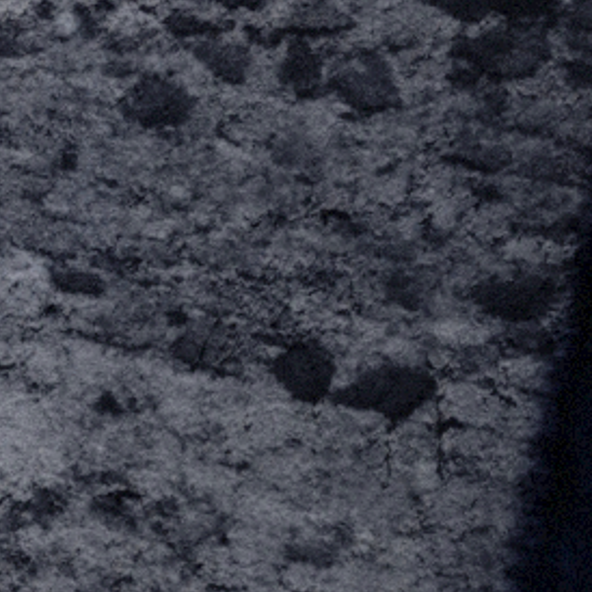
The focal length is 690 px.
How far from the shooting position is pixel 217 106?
77.9 inches

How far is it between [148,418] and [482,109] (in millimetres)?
1276

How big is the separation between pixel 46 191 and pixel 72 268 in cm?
24

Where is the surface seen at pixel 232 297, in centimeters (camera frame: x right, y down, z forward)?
(-19, 0, 198)

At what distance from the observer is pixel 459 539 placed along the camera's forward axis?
6.59 feet

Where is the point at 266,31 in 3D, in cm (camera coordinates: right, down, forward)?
(-10, -76, 199)

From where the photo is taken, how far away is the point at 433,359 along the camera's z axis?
2.01m

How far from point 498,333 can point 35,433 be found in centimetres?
134

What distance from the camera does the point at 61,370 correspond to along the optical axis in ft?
6.38

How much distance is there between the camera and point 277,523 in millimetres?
1980

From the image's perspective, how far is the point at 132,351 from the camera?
1.96 metres

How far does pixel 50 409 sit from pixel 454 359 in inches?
45.6

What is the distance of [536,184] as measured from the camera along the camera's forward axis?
6.65 ft

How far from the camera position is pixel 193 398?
6.46ft

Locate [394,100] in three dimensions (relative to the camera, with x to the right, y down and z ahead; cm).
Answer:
(26, -55, 201)

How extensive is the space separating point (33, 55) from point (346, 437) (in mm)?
1438

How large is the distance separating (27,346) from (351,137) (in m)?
1.11

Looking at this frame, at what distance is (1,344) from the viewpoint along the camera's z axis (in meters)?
1.94
